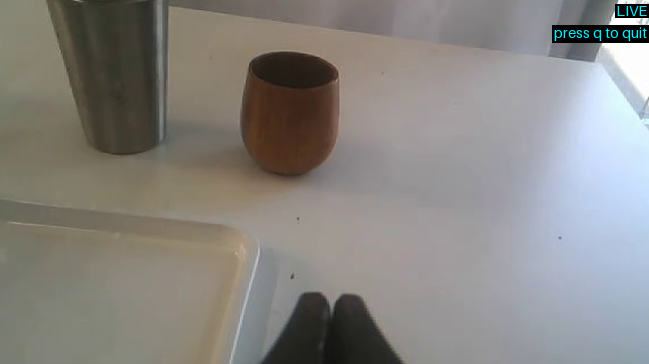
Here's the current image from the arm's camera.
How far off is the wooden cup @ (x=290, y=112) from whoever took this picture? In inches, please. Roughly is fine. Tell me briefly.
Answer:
16 inches, roughly.
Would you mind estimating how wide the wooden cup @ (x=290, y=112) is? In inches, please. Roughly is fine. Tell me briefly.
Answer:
Approximately 3 inches.
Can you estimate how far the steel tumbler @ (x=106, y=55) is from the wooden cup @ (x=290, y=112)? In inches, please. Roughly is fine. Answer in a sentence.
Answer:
It comes to 5 inches.
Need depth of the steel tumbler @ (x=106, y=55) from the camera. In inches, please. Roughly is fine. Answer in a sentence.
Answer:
It's 15 inches away.
